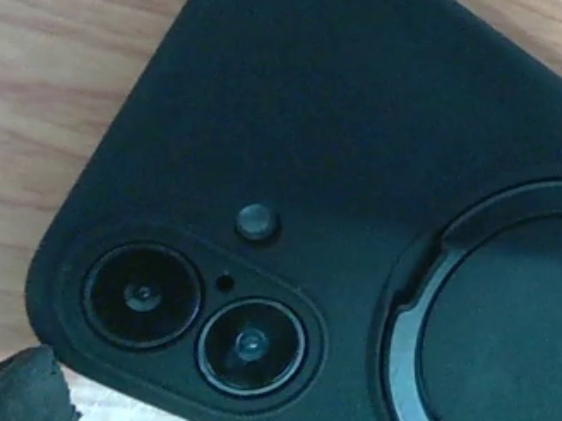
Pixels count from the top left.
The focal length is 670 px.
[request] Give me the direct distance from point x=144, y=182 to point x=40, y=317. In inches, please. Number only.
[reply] 0.9
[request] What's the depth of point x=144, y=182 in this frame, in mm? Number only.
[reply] 95
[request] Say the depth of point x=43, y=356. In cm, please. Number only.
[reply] 9.7
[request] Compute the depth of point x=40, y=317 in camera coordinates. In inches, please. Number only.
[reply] 3.9
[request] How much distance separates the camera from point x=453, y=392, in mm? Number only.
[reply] 109
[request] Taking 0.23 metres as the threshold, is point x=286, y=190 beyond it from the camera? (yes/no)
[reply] No
